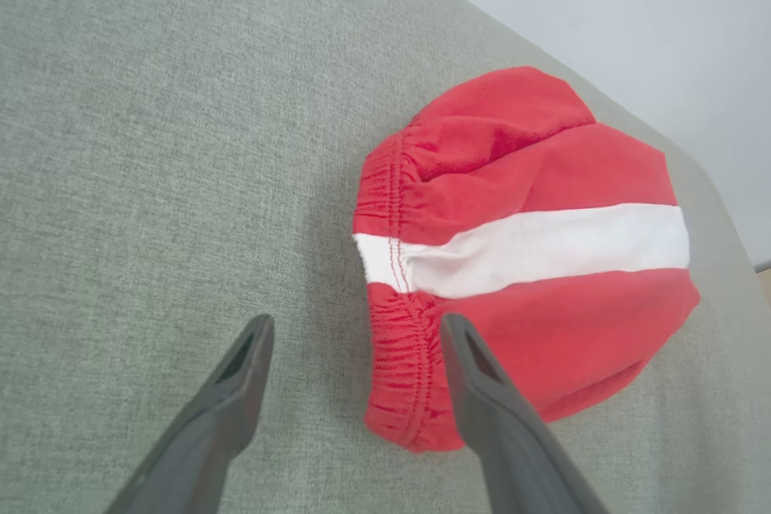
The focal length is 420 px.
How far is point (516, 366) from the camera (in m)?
0.176
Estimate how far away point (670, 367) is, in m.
0.306
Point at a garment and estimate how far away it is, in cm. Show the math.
Pixel: (520, 223)
Opposite edges: (456, 87), (553, 419)
Apparent size = √((553 − 456)² + (419 − 87)²) = 346 px
Physical size ≈ 16.7 cm
Depth = focal length × physical size ÷ apparent size = 420 × 16.7 ÷ 346 = 20.3 cm
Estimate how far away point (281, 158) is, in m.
0.180
